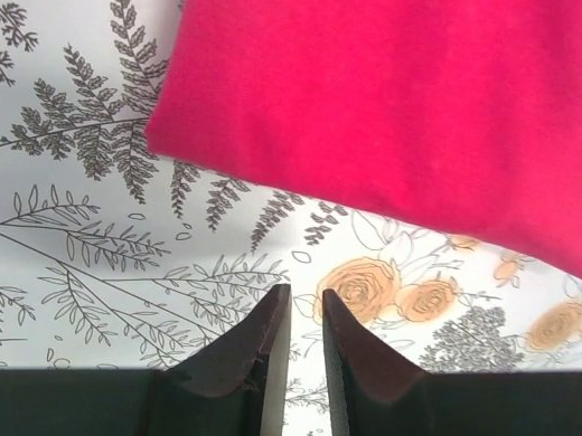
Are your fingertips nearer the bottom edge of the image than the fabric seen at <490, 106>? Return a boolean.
True
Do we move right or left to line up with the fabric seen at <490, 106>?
right
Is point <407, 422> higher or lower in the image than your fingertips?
Lower
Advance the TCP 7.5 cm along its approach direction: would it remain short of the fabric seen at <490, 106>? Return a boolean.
False
